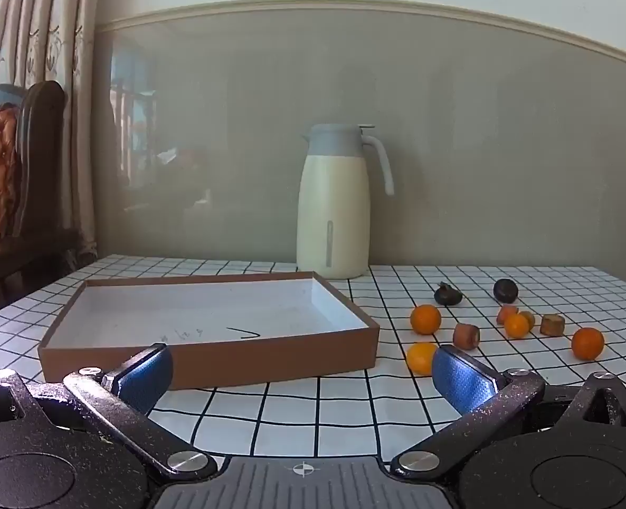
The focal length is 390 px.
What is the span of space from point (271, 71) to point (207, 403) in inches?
26.75

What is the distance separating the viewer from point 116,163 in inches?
32.18

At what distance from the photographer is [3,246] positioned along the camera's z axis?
1.813ft

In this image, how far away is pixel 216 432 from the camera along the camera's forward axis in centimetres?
28.4

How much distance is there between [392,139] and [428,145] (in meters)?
0.079

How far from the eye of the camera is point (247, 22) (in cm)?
74.3

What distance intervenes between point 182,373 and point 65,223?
662mm

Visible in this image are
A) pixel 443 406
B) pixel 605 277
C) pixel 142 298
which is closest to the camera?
pixel 443 406

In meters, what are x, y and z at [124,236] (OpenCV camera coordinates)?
(-0.439, -0.041, 0.851)

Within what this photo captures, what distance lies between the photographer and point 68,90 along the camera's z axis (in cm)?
72.6

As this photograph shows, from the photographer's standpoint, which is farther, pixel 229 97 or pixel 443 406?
pixel 229 97

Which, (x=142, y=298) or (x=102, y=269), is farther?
(x=102, y=269)

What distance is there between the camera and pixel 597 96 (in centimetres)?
73.4

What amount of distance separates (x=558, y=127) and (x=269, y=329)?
78.6 centimetres

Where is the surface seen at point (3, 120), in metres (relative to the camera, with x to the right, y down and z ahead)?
(-0.671, -0.293, 0.628)

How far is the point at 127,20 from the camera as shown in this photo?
73.9 centimetres

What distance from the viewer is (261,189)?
0.818 metres

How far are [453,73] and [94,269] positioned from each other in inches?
33.40

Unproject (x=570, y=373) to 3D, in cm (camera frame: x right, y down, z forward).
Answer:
(28.5, 13.1, 35.4)

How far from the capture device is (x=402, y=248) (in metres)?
0.830

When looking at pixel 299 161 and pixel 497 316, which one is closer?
pixel 497 316

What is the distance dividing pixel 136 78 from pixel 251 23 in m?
0.288

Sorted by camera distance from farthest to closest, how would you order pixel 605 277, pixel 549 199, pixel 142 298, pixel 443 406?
pixel 549 199 → pixel 605 277 → pixel 142 298 → pixel 443 406
